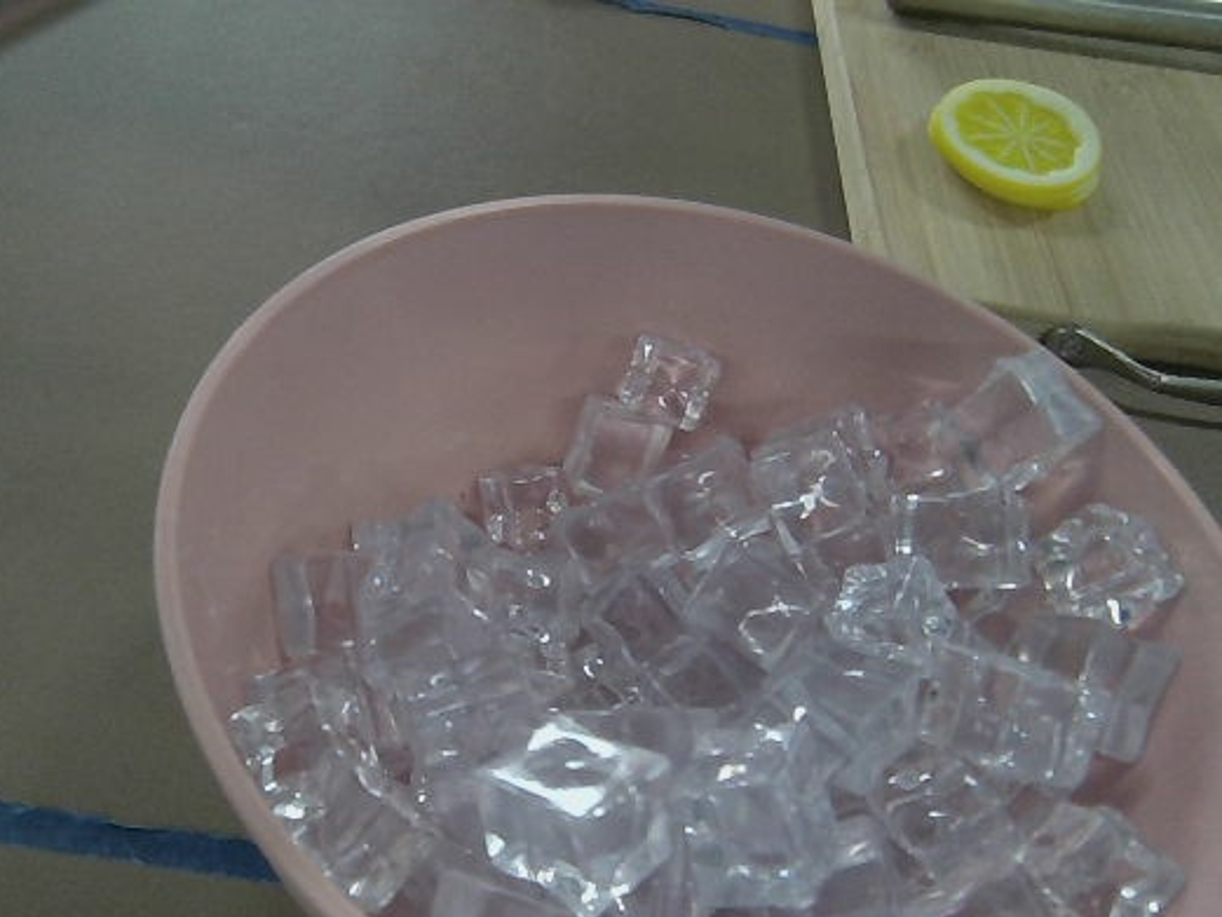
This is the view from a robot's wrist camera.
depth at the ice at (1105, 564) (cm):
23.0
